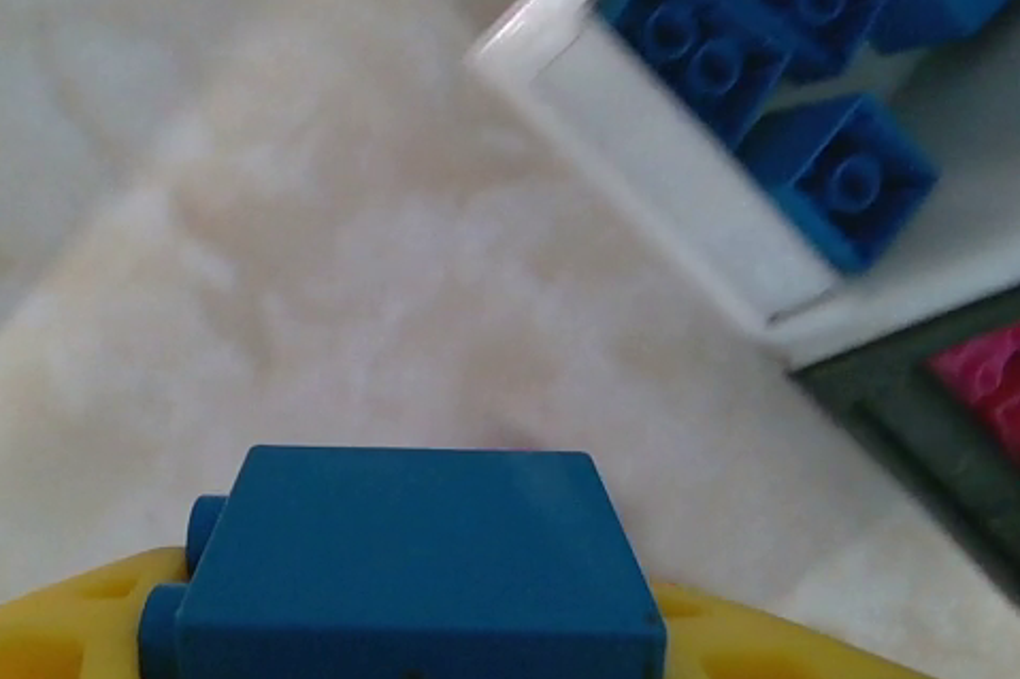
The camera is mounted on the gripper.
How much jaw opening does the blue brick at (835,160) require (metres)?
Just about 0.041 m.
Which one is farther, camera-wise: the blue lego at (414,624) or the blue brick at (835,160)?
I think the blue brick.
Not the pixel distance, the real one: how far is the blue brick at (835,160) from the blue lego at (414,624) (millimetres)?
Approximately 191 mm.
